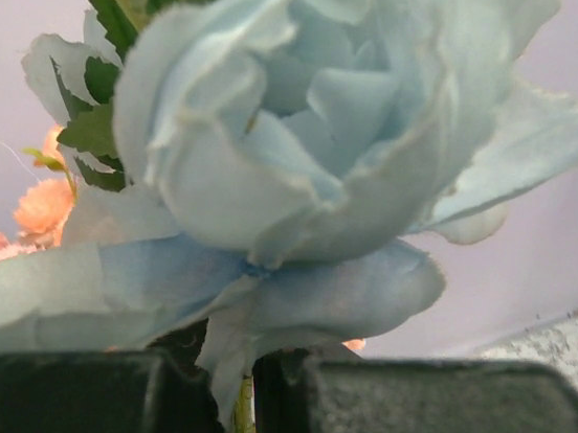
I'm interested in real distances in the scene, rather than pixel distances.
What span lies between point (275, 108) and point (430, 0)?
0.085 feet

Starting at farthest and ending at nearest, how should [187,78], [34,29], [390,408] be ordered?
1. [34,29]
2. [187,78]
3. [390,408]

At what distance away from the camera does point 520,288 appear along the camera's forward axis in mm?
716

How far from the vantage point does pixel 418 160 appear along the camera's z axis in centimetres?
6.3

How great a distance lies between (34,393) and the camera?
1.19 inches

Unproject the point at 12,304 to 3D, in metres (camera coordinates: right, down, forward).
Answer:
(-0.040, 0.013, 0.062)

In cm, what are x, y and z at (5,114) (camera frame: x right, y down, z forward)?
(-28.4, -10.2, 43.0)

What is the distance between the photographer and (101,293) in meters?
0.065

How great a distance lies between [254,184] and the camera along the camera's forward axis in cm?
6.0

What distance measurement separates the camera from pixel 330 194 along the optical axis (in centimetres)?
6.3

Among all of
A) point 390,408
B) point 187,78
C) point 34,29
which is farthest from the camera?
point 34,29

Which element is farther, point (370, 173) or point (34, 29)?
point (34, 29)

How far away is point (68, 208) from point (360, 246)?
1.069ft

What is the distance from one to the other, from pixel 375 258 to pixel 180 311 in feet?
0.105

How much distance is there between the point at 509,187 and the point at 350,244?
0.028 metres

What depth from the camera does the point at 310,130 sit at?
0.062 metres

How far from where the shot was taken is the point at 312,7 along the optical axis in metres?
0.061

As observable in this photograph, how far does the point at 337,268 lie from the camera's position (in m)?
0.073

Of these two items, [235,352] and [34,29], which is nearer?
[235,352]

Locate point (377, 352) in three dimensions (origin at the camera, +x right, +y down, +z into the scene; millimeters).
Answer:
(131, 204, 681)

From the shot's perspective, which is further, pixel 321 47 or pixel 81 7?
pixel 81 7
